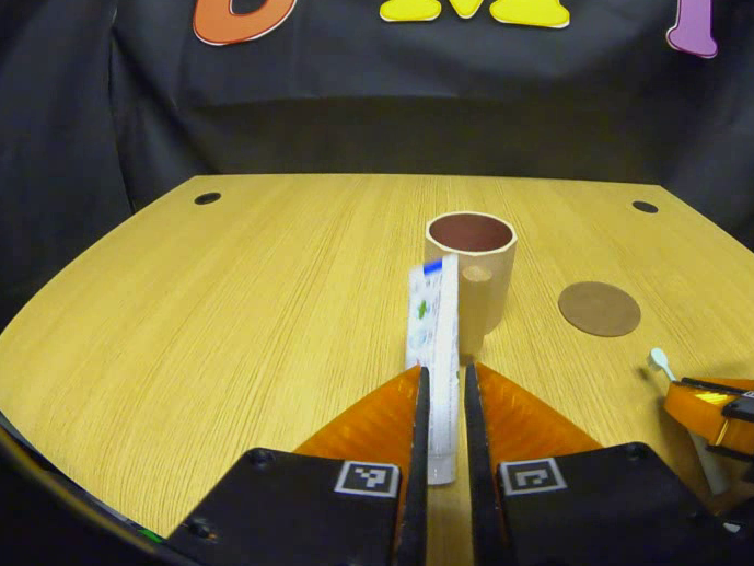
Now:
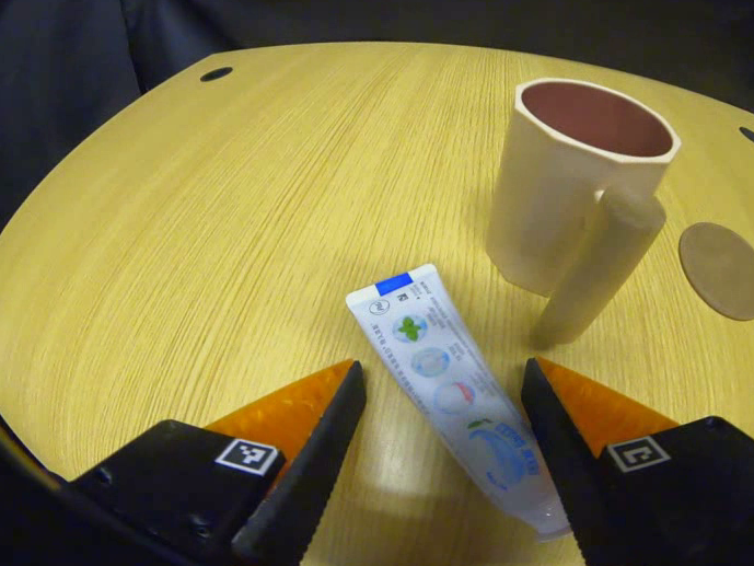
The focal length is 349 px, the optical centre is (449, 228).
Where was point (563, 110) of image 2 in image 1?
[451, 232]
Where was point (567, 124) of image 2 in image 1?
[461, 238]
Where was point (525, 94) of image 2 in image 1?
[431, 226]
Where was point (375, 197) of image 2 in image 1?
[354, 293]
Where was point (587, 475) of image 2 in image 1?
on the gripper
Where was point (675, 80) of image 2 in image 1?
[575, 175]
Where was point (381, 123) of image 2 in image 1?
[349, 244]
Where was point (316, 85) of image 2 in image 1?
[297, 215]
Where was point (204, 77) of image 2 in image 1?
[196, 200]
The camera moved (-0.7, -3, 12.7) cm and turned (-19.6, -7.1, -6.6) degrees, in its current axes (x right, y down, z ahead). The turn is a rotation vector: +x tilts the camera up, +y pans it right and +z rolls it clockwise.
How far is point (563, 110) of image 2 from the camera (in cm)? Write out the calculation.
Match in image 1: (451, 232)
Lens distortion: too large to triangulate
Depth ≈ 15.4 cm
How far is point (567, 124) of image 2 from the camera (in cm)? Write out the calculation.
Match in image 1: (461, 238)
Lens distortion: too large to triangulate
Depth ≈ 16.0 cm
